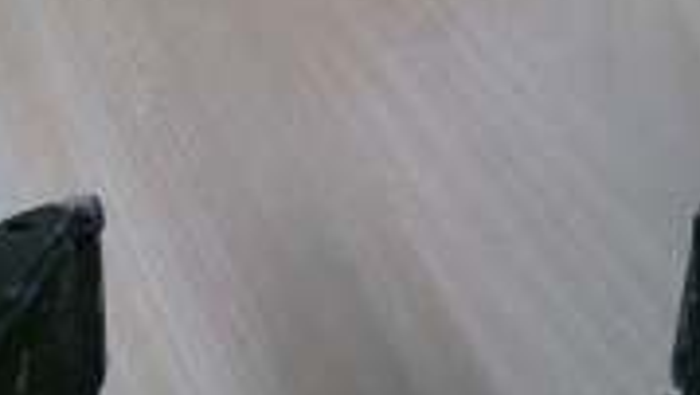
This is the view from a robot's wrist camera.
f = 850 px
Comparing how far the point at (5, 33) and the point at (224, 377) are from the camera, the nearer is the point at (224, 377).
As far as I can tell, the point at (209, 127) is 6.8 in from the camera.
The camera is separated from the point at (584, 162) by 6.5 in.
From the viewpoint of this photo, the point at (584, 95) is 6.7 in away.
The distance from the point at (584, 95) to the point at (533, 217) is 1.1 in.
The camera depth at the point at (314, 342) is 6.2 in.
